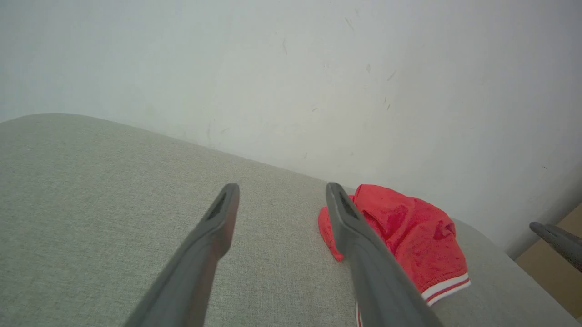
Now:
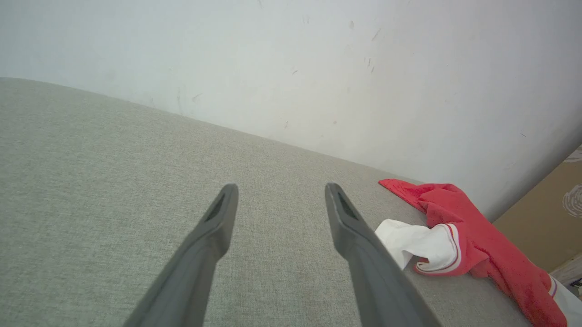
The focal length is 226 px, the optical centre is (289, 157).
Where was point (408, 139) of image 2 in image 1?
[425, 172]
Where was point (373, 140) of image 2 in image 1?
[389, 172]
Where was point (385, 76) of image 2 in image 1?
[401, 113]
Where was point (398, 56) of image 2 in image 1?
[413, 94]
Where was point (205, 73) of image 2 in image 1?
[233, 110]
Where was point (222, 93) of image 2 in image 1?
[247, 127]
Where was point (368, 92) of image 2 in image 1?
[384, 127]
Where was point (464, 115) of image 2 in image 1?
[482, 149]
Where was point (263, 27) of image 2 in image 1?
[287, 71]
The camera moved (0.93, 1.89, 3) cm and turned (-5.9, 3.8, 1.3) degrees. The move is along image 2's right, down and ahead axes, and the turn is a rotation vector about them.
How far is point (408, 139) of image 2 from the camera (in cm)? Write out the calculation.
In image 1: (425, 172)
Lens distortion: small
Without the rotation = (425, 172) rotated by (5.9, -3.8, -1.3) degrees = (405, 146)
Disparity in y = 146 - 139 = 7 px, too small to triangulate
Depth ≈ 67.2 cm
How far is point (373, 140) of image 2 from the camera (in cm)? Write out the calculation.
In image 1: (389, 172)
Lens distortion: small
Without the rotation = (389, 172) rotated by (5.9, -3.8, -1.3) degrees = (372, 147)
Disparity in y = 147 - 140 = 7 px, too small to triangulate
Depth ≈ 65.7 cm
